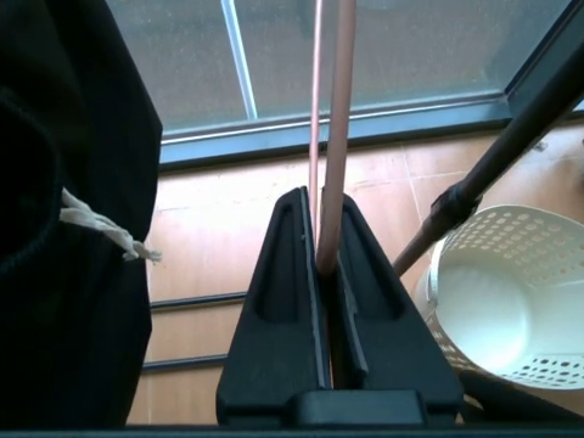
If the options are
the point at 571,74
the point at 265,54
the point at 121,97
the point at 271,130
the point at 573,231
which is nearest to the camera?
the point at 571,74

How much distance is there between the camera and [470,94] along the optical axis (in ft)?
4.035

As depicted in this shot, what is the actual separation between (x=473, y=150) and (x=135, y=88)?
1077mm

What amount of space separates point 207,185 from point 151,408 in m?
0.659

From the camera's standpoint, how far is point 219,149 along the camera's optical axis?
1251 millimetres

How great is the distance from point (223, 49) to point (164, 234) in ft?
1.865

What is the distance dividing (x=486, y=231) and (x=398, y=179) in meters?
0.347

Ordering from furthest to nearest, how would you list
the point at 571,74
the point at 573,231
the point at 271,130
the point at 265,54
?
the point at 271,130 > the point at 265,54 > the point at 573,231 > the point at 571,74

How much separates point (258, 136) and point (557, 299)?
0.922 m

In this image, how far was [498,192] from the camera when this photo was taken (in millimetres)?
1196

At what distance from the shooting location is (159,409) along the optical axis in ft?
3.382

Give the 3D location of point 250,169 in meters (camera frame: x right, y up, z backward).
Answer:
(-0.136, 0.159, -1.275)

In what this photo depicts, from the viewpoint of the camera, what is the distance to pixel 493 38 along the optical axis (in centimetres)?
103.0

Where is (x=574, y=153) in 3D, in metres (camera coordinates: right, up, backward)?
(0.874, 0.202, -1.226)

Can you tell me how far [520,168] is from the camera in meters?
1.222

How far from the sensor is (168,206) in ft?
4.092

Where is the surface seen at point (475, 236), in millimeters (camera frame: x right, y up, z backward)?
(452, -44, -982)

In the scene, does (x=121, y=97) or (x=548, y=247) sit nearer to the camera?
(x=121, y=97)

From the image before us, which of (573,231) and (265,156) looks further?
(265,156)

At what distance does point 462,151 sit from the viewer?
1250mm

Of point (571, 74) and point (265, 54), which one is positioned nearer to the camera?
point (571, 74)

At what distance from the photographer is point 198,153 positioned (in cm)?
124.5

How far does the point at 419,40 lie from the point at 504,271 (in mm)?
644
